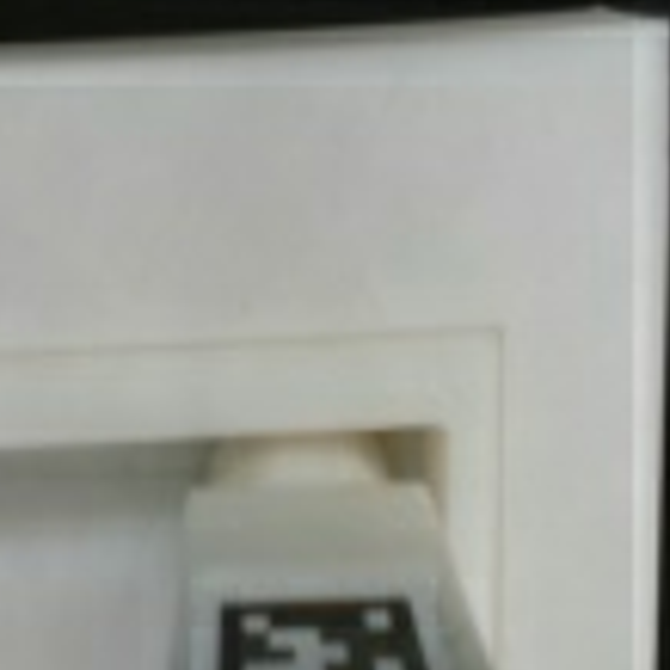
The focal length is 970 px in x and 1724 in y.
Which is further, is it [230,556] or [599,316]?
[599,316]

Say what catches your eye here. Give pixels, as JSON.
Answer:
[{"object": "leg", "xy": [328, 666]}]

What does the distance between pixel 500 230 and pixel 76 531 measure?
7.1 cm

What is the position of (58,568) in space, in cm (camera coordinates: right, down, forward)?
(-4.3, 2.0, 14.8)

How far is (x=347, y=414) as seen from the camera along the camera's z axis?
0.120m

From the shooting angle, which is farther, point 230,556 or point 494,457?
point 494,457

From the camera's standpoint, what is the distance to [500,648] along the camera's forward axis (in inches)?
4.89

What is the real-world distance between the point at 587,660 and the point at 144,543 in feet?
0.217

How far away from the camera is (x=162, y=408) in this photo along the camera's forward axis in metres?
0.119

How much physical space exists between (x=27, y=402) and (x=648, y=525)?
0.078 metres

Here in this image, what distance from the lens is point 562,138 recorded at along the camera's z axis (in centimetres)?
11.7

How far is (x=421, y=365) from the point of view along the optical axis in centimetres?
11.9

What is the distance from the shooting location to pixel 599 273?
0.118 m

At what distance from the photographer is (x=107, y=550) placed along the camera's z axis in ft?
0.484

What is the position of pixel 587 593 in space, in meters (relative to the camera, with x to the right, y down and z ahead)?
(0.032, 0.018, 0.123)

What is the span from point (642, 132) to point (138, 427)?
0.209 ft

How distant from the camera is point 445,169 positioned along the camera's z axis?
117 mm

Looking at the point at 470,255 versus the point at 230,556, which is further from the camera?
the point at 470,255
